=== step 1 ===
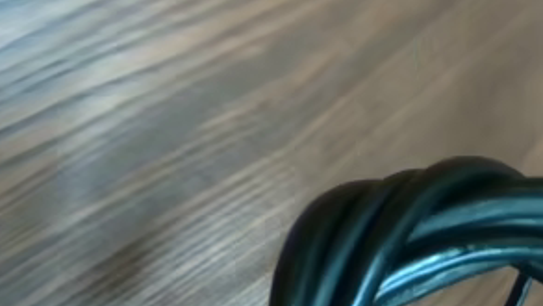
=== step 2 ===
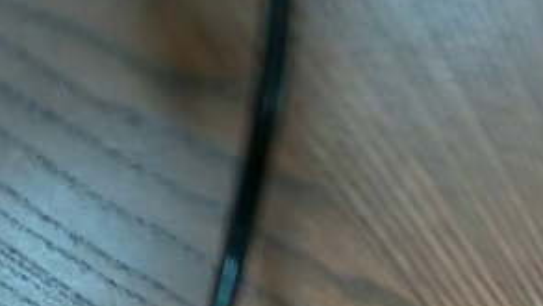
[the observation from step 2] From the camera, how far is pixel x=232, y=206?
0.152m.
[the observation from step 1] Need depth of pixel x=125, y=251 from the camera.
0.217m.
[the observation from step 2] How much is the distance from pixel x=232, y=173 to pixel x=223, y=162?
0.004m.
